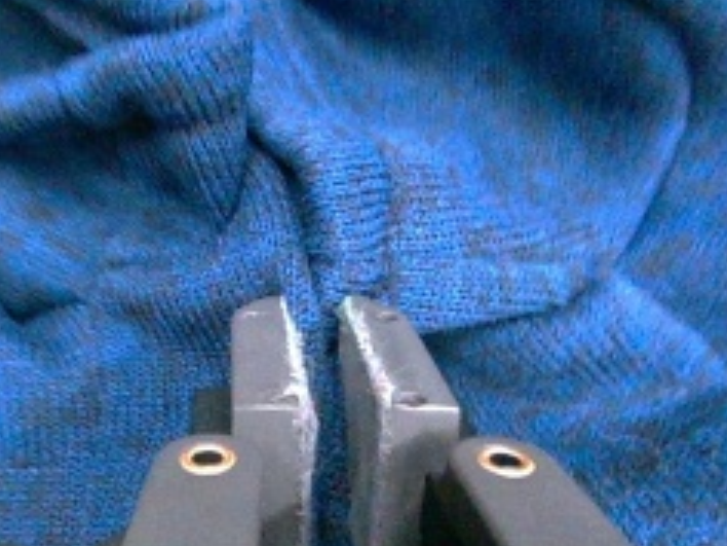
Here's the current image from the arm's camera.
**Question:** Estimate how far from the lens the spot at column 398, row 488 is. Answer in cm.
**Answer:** 8 centimetres from the camera.

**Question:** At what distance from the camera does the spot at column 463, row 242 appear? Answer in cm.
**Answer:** Maybe 12 centimetres.

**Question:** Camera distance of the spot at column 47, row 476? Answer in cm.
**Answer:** Around 10 centimetres.

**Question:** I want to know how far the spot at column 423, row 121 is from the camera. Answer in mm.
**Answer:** Roughly 143 millimetres.

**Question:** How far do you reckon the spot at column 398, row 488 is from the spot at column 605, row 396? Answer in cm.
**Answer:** Around 5 centimetres.

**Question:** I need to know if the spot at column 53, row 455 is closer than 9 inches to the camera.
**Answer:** Yes

